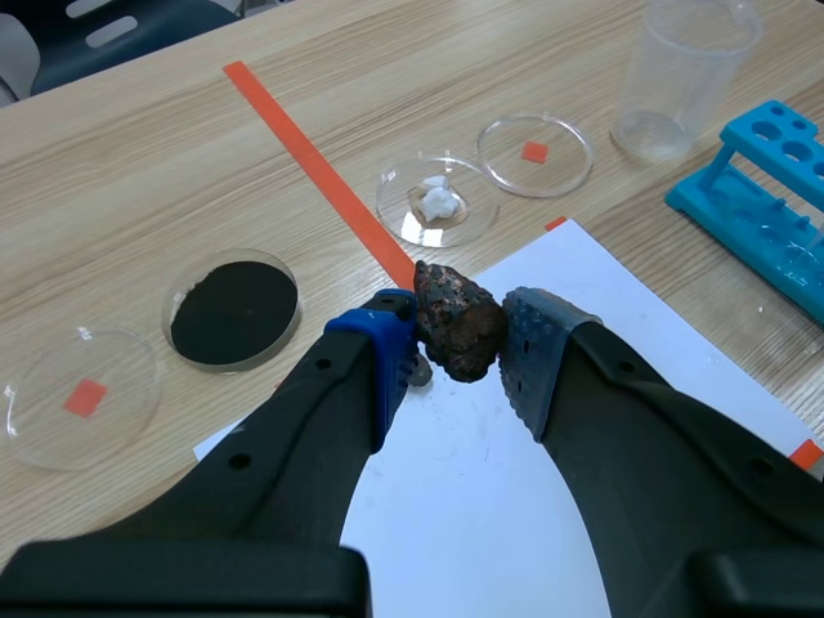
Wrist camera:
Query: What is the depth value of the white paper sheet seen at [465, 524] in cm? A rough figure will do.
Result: 26 cm
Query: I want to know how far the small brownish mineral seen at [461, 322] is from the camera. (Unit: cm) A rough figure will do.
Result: 13 cm
